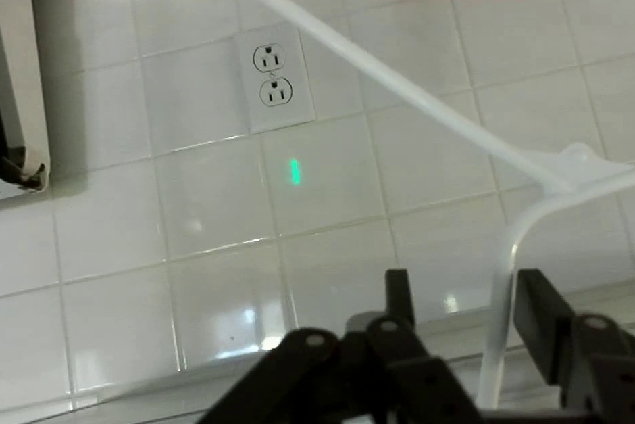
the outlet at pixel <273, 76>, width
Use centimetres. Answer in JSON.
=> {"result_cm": 7.1}
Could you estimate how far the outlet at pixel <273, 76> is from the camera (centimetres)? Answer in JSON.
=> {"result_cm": 55.3}
